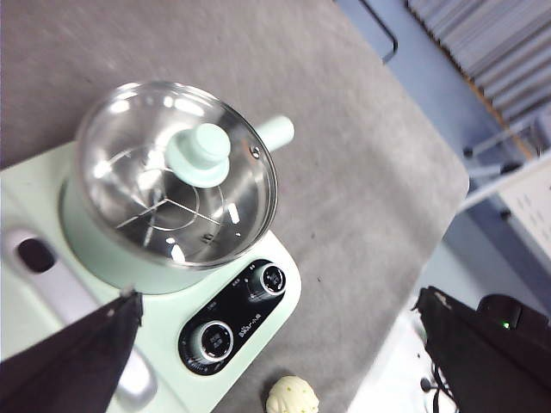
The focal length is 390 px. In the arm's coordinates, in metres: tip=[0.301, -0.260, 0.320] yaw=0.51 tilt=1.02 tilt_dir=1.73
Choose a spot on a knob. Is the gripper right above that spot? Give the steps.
Knob: at (211, 343)
Where the gripper would land: (152, 382)
Offset right in the image ≈ 0.051 m
Offset up in the image ≈ 0.039 m
Image right, in the arm's axes = (cos(yaw), sin(yaw)) = (cos(0.51), sin(0.51)) = (0.873, 0.488)
Image up, in the arm's axes = (-sin(yaw), cos(yaw)) = (-0.488, 0.873)
Move = offset right × image right + offset up × image up = 0.051 × (0.873, 0.488) + 0.039 × (-0.488, 0.873) = (0.025, 0.059) m
Target = tip + move = (0.301, -0.260) + (0.025, 0.059) = (0.326, -0.201) m
Length of the move = √(0.025² + 0.059²) = 0.064 m
Lined up (within 0.02 m)? 0.064 ≥ 0.02, so no
